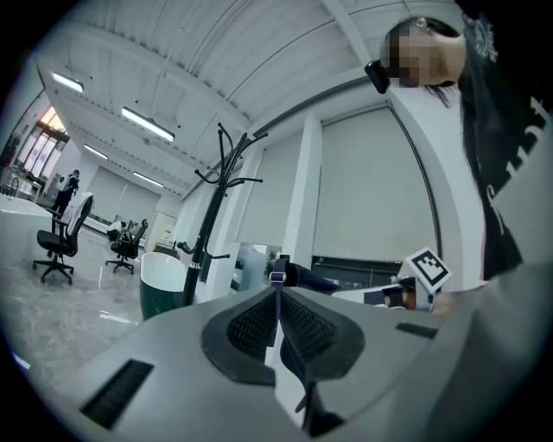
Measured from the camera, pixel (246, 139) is 6 feet away.
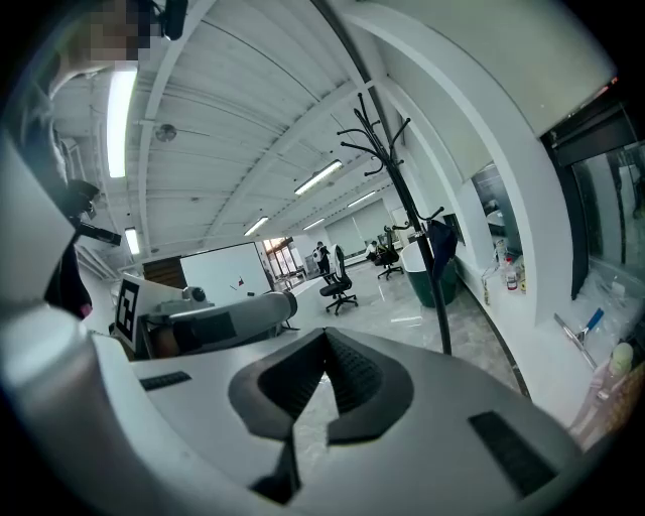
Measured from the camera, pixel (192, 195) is 7 feet away.
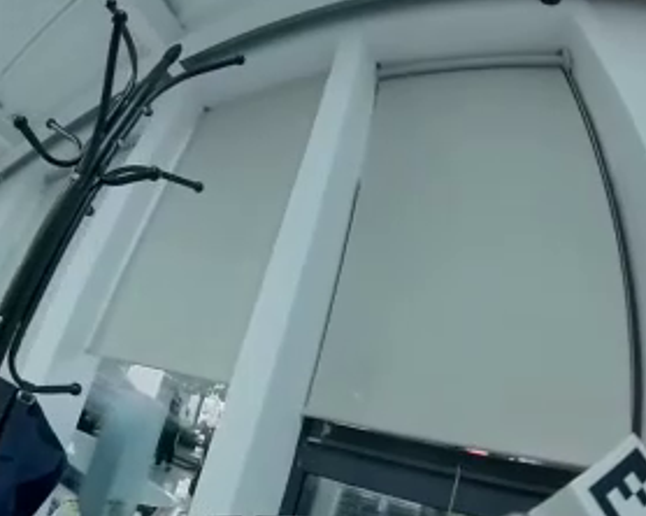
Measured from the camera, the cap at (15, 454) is 1 foot away.
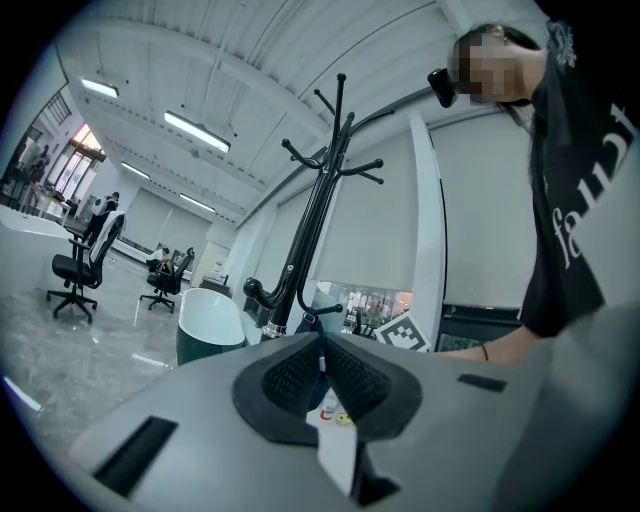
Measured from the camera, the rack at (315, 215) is 1 foot away.
